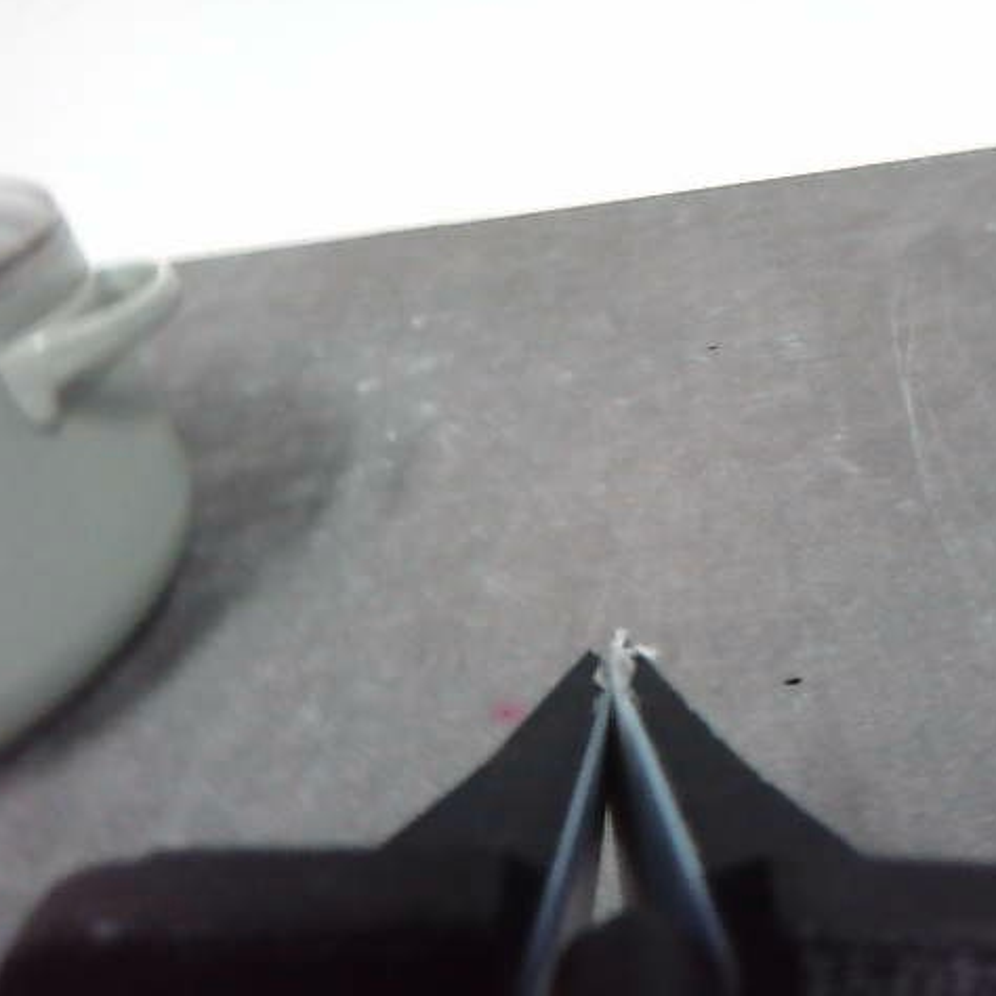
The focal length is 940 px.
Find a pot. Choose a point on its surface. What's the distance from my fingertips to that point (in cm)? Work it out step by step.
Where the fingertips would meet: at (629, 716), depth ≈ 12.3 cm
Pot: at (36, 494), depth ≈ 28.6 cm
Forward = object depth - fingertip depth = 28.6 - 12.3 = 16.3 cm
Right of the fingertips ≈ -17.7 cm
Down from the fingertips ≈ -2.8 cm
Straight-line distance = sqrt(forward^2 + right^2 + down^2) = sqrt(16.3^2 + (-17.7)^2 + (-2.8)^2) = 24.2 cm
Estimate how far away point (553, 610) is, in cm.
33.4
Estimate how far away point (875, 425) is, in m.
0.41
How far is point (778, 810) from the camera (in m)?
0.09
